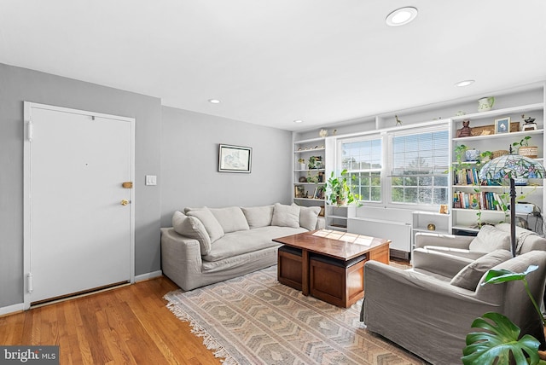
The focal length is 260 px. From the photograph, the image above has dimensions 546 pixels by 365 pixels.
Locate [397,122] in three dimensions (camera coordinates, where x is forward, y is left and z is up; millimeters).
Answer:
(4121, -1997, 967)

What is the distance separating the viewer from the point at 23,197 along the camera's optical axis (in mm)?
2445

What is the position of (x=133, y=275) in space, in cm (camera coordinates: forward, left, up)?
(311, 169, -113)

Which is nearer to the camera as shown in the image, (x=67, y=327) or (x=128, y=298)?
(x=67, y=327)

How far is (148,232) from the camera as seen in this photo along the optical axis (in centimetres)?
325

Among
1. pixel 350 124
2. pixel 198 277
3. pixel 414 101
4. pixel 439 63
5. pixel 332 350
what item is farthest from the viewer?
pixel 350 124

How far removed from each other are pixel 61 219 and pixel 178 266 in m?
1.28

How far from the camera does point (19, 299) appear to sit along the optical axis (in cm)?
244

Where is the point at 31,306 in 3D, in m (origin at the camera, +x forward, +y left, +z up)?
(2.50, 2.36, -1.21)

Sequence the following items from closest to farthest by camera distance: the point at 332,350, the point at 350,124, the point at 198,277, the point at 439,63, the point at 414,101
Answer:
the point at 332,350
the point at 439,63
the point at 198,277
the point at 414,101
the point at 350,124

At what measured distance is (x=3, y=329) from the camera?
2.14 meters

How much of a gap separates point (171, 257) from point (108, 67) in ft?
7.01

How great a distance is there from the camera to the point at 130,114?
122 inches

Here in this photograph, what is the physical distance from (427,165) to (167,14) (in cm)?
391

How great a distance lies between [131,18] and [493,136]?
4006 millimetres

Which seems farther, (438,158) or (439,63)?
(438,158)

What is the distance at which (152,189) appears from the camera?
3277 mm

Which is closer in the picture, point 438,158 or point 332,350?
point 332,350

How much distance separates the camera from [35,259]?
2.51 m

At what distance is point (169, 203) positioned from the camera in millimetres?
3762

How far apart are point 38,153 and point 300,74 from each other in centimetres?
272

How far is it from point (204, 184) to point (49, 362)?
2736 mm

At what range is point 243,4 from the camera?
158 centimetres
